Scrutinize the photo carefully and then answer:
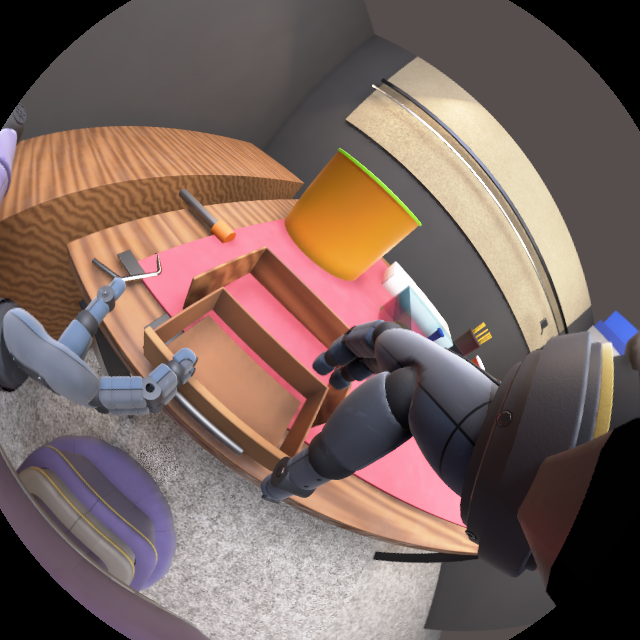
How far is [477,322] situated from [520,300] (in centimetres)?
46.5

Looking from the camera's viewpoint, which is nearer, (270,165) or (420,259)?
(270,165)

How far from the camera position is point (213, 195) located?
0.704 meters

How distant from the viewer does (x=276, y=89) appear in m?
0.955

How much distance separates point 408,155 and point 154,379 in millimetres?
1822

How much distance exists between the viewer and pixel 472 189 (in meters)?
1.173

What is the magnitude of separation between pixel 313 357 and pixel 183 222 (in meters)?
0.367

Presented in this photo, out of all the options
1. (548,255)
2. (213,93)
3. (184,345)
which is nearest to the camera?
(184,345)

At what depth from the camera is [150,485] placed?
16.42 inches

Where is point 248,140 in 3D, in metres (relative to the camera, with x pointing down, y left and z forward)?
(-1.418, 0.565, 1.307)

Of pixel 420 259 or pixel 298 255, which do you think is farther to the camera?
pixel 420 259

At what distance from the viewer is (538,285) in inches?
49.02

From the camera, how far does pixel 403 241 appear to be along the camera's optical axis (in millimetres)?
1595

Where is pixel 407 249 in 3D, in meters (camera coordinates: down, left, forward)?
(-0.555, -0.689, 1.613)

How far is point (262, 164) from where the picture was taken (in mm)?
997

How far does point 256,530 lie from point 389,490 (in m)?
0.794

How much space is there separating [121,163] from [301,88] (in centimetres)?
161.1

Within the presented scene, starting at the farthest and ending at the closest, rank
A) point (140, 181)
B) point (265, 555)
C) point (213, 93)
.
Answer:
point (213, 93) → point (265, 555) → point (140, 181)

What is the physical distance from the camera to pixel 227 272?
0.893 ft

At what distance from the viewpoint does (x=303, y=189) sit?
1.646 m

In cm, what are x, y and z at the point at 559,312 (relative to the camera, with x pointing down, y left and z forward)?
(-7.0, -223.3, 122.3)

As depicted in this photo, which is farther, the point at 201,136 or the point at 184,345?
the point at 201,136

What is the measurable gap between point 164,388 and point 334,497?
0.905 feet
